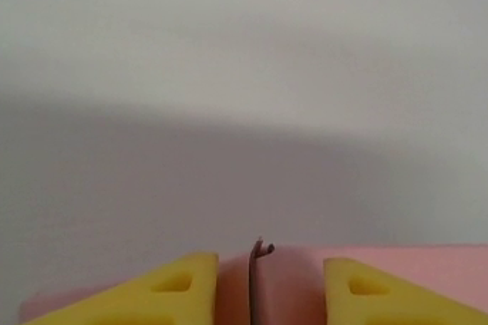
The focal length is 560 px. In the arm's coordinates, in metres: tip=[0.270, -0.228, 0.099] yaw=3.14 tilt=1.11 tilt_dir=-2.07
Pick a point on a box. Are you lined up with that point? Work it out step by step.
Box: pixel (461, 287)
Going straight down, the gripper lands at: (61, 311)
Gap right in the image ≈ 0.053 m
Gap up in the image ≈ 0.004 m
Image right, in the arm's axes = (cos(yaw), sin(yaw)) = (cos(3.14), sin(3.14)) = (-1.000, 0.002)
Image up, in the arm's axes = (-sin(yaw), cos(yaw)) = (-0.002, -1.000)
Move = gap right × image right + gap up × image up = 0.053 × (-1.000, 0.002) + 0.004 × (-0.002, -1.000) = (-0.053, -0.004) m
Goal = tip + move = (0.270, -0.228) + (-0.053, -0.004) = (0.217, -0.232) m
Distance to move = √((-0.053)² + (-0.004)²) = 0.053 m
Lined up (within 0.02 m)? 0.053 ≥ 0.02, so no
